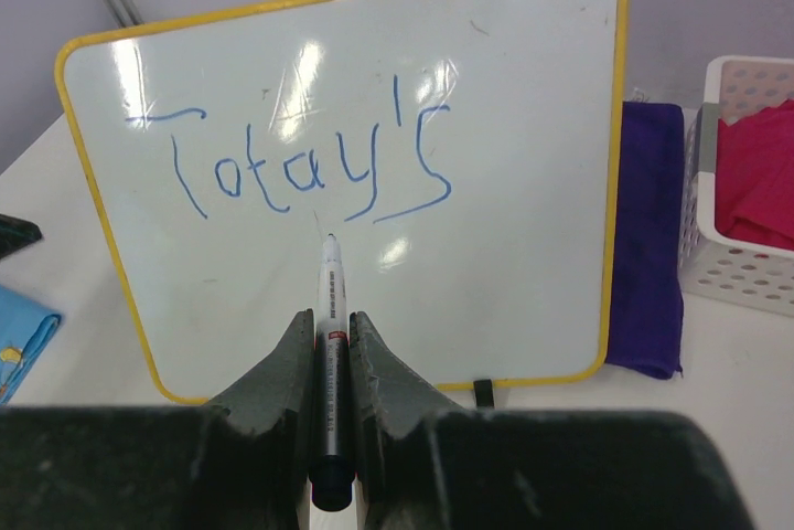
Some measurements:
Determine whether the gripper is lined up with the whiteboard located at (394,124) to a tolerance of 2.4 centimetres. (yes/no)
no
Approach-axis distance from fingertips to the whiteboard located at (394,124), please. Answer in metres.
0.172 metres
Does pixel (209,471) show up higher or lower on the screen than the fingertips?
lower
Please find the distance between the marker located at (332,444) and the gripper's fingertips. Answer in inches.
2.3 inches
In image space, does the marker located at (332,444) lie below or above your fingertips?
below
